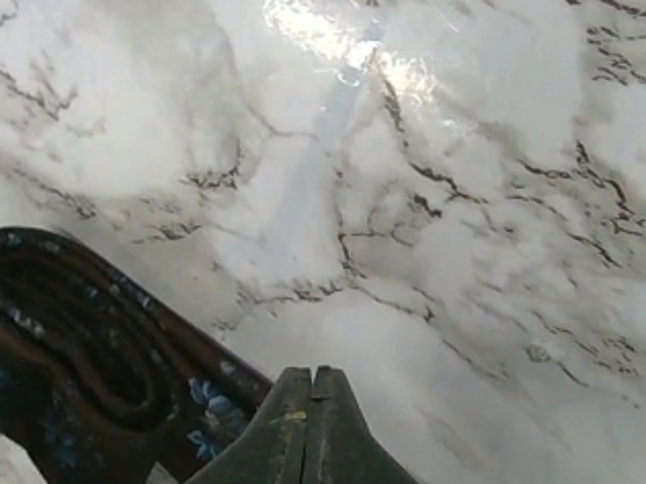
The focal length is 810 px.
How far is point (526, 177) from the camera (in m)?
0.15
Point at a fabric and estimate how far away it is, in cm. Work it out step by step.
Location: (144, 390)
Opposite edges: (23, 448), (140, 288)
Size in pixels = sqrt((140 - 23)^2 + (448 - 288)^2) = 198 px
Physical size: about 5.0 cm
Depth = focal length * physical size / size in pixels = 810 * 5.0 / 198 = 20.5 cm
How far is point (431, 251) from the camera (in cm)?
16.7
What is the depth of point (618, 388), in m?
0.16
